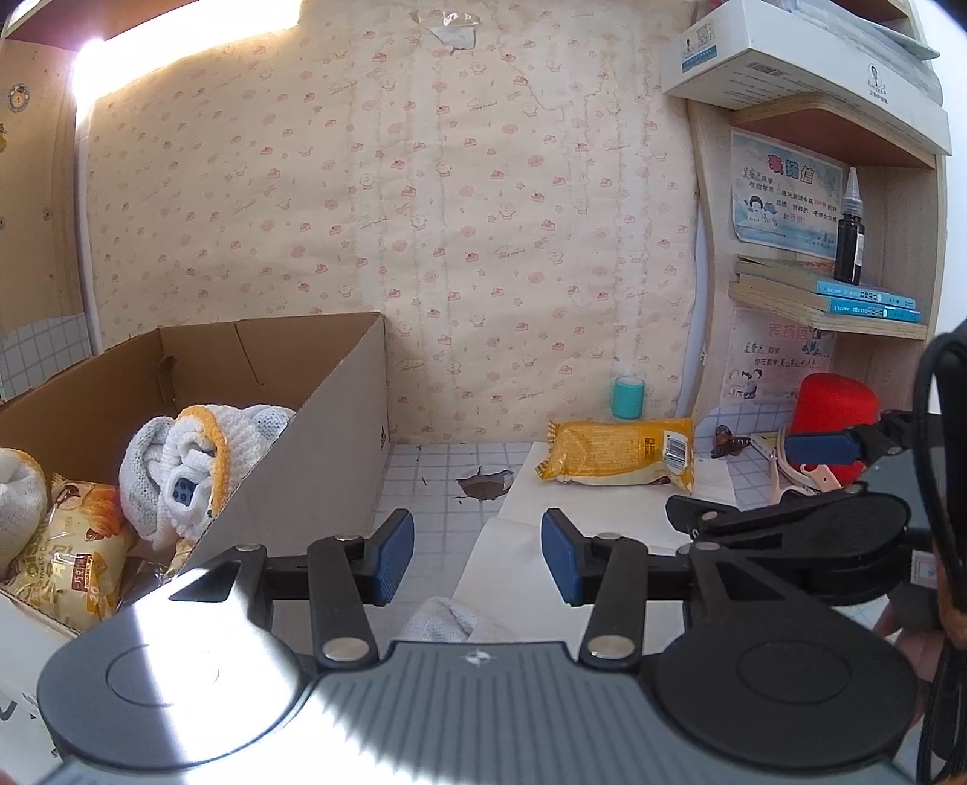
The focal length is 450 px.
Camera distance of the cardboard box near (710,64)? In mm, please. 184
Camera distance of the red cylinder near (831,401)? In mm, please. 266
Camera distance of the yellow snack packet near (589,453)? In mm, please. 323
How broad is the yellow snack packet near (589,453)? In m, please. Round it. 0.05
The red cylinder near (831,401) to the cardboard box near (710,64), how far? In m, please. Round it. 0.25
